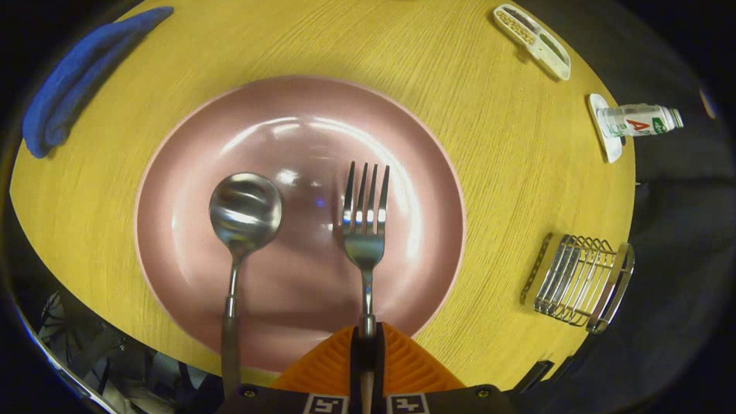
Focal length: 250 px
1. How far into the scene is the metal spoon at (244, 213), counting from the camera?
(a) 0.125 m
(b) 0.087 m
a
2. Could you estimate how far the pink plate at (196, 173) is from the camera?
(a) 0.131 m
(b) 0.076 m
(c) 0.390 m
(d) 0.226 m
a
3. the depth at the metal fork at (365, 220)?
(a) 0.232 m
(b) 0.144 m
b
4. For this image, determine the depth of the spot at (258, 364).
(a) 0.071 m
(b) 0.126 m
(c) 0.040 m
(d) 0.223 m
b
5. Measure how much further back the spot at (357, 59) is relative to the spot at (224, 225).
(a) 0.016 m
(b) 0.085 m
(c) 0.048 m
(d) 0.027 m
c
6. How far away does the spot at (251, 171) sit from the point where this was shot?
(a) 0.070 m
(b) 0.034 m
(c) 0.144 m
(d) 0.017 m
c
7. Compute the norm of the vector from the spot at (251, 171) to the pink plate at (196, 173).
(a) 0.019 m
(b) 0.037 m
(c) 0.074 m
b
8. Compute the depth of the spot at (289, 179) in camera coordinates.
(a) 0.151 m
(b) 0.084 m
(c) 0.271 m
a
